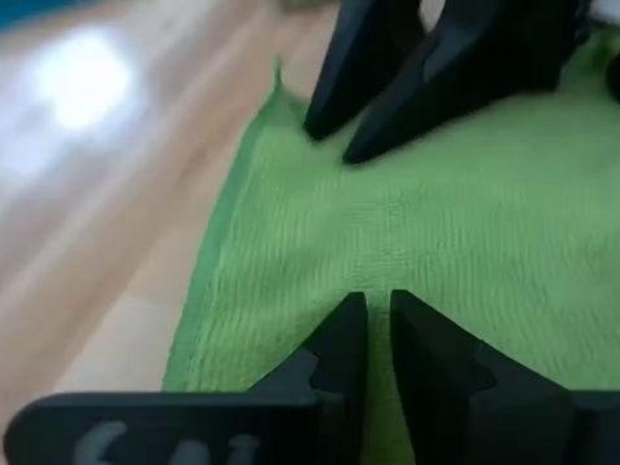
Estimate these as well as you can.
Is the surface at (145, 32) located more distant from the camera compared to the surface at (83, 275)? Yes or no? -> Yes
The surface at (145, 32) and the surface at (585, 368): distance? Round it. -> Best guess: 0.30m.
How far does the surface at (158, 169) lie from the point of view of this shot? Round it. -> Approximately 0.19m.
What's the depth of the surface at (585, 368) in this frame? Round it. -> 0.10m.
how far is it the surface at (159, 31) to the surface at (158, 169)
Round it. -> Just about 0.14m.
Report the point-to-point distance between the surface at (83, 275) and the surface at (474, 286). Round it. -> That's roughly 0.14m.
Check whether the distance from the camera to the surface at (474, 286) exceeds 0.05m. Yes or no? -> Yes
